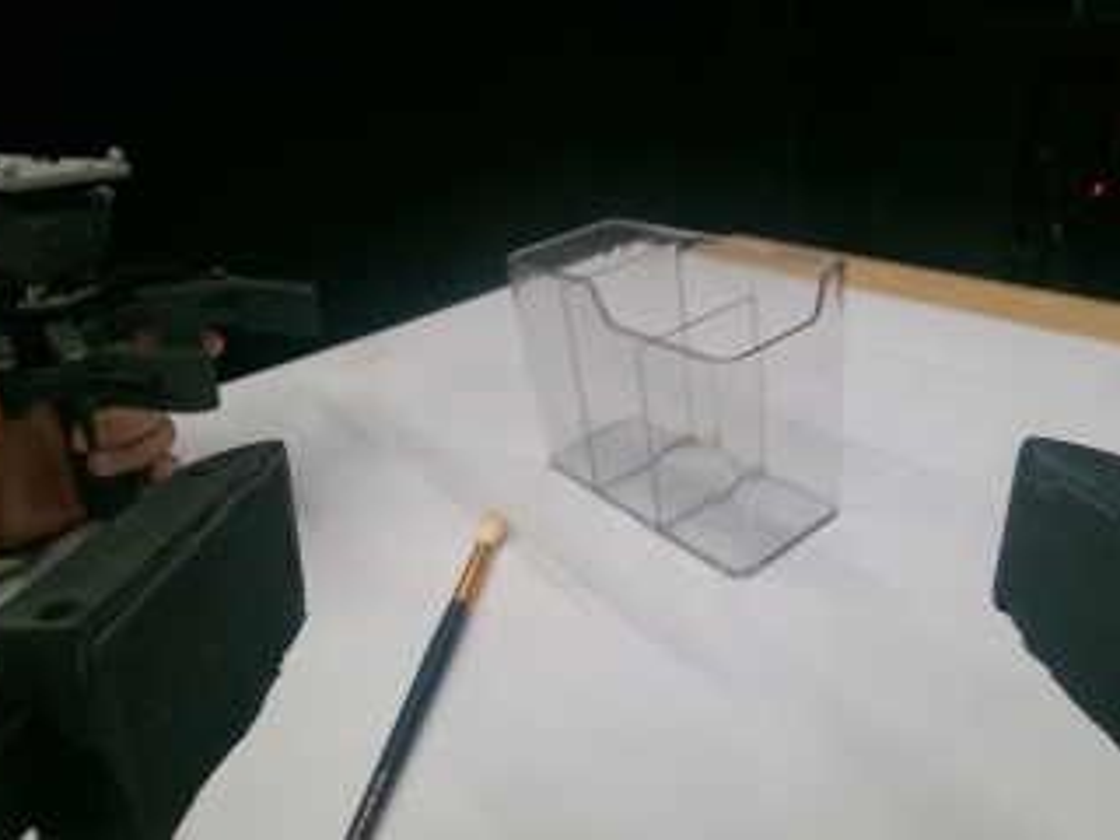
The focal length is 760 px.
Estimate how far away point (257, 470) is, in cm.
8.4
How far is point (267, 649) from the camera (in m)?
0.084
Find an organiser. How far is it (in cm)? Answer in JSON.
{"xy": [687, 463], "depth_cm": 26.7}
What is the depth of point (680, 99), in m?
1.375
